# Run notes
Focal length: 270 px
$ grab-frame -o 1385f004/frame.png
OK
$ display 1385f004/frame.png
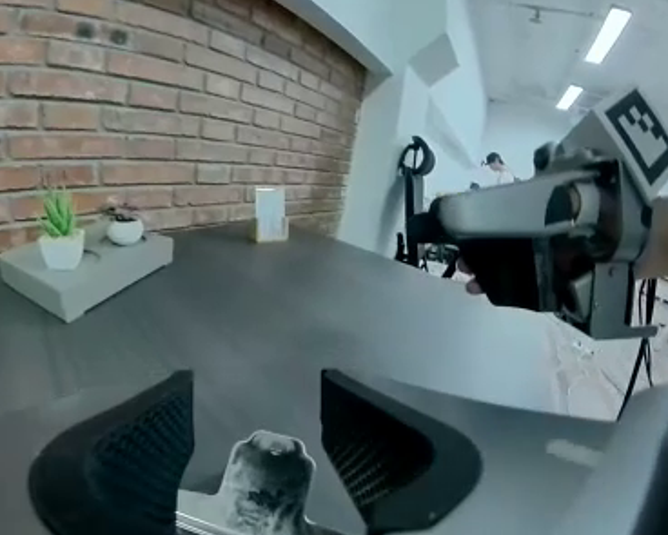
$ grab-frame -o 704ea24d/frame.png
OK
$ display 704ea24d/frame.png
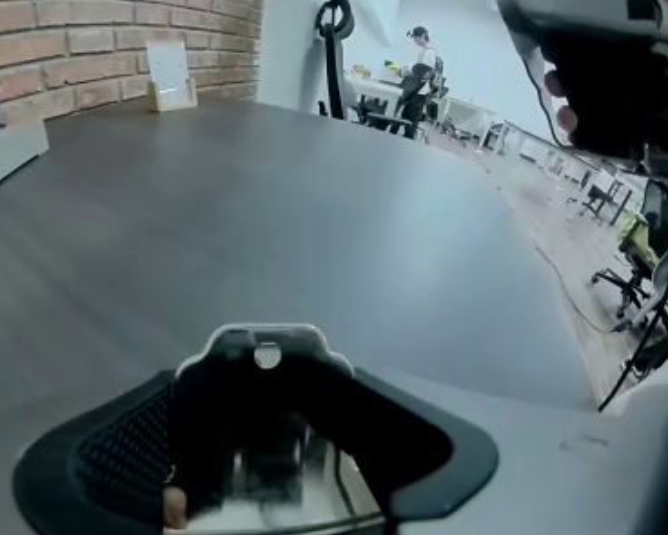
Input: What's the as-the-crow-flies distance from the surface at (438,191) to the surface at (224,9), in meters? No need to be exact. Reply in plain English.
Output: Straight line: 0.87 meters.
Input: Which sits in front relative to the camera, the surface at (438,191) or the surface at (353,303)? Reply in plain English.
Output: Pretty sure it's the surface at (353,303).
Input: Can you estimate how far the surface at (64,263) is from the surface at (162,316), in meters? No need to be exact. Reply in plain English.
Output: Close to 0.09 meters.
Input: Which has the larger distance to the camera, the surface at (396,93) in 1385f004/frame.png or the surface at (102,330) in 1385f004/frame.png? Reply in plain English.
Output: The surface at (396,93) in 1385f004/frame.png, it's more distant.
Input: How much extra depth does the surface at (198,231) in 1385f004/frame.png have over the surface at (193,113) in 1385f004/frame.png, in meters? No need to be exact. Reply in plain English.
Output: Looks like 0.11 meters.
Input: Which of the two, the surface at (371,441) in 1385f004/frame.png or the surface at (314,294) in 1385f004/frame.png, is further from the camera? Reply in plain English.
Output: The farther one is the surface at (314,294) in 1385f004/frame.png.
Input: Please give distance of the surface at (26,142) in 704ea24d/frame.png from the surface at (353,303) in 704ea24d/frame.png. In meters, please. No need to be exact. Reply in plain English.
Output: approx 0.41 meters
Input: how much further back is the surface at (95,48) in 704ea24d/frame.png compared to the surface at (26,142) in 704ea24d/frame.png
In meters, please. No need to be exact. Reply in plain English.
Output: The surface at (95,48) in 704ea24d/frame.png is 0.13 meters farther back.
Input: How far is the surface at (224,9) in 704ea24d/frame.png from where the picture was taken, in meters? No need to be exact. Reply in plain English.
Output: 0.60 meters or so.
